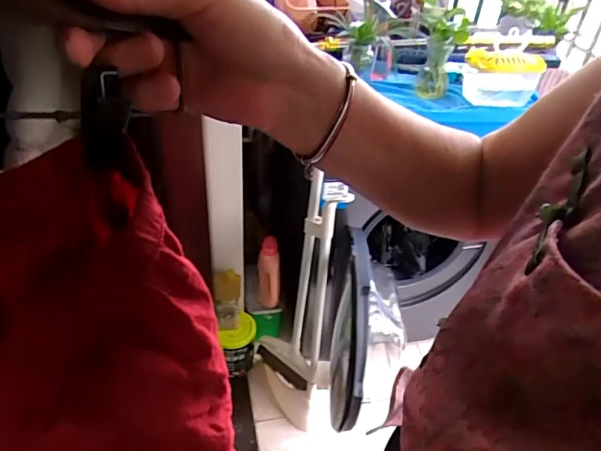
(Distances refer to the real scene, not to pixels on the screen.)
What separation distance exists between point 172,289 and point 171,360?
0.137ft

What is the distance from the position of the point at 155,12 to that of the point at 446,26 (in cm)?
108.9

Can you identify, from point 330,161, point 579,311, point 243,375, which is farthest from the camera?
point 243,375

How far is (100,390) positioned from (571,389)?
0.235 m

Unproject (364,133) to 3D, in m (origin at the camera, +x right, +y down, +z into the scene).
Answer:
(0.040, -0.057, 0.311)

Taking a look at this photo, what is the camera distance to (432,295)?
1542mm

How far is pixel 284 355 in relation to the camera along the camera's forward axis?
1.386m

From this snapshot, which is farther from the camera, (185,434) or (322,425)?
(322,425)

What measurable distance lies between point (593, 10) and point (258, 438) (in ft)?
6.475

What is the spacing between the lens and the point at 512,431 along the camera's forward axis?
0.234 m

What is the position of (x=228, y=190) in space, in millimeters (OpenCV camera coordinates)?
(-167, -79, 1151)

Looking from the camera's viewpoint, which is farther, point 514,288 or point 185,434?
point 185,434

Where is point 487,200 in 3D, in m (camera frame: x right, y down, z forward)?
(0.146, -0.019, 0.382)

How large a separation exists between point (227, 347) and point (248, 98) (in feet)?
4.046

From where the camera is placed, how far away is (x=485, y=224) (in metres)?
0.393

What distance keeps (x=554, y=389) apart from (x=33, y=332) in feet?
0.825

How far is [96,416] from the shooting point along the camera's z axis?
280mm

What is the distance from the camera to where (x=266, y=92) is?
0.268m

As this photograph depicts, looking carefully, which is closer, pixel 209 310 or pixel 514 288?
pixel 514 288

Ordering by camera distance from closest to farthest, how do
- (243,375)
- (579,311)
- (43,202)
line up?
(579,311) < (43,202) < (243,375)

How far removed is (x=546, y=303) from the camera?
8.69 inches

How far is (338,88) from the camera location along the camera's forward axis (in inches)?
11.32

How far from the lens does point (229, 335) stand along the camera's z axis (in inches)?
56.25
